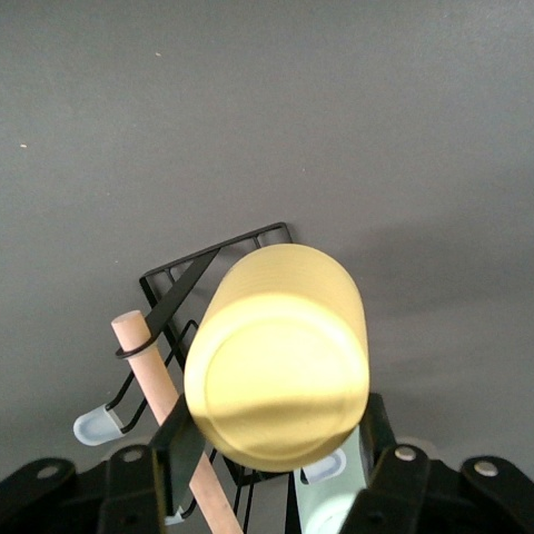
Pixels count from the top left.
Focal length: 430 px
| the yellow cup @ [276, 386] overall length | 89mm |
